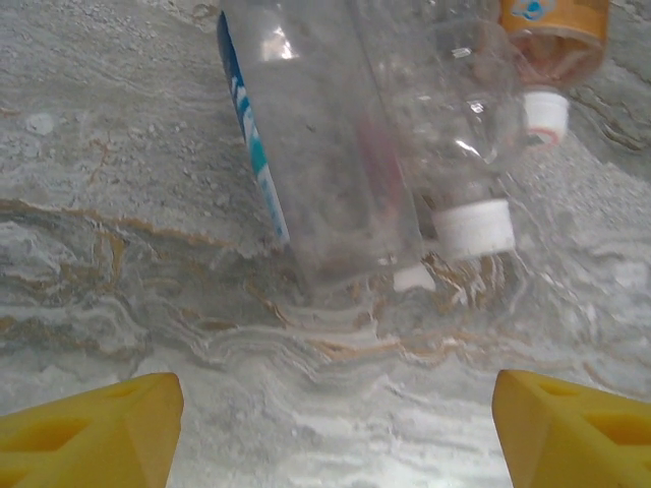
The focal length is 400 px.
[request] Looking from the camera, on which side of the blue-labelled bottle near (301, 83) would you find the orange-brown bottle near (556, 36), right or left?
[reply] Right
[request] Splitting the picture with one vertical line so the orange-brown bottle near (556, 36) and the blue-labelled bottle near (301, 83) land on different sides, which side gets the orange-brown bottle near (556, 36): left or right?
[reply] Right
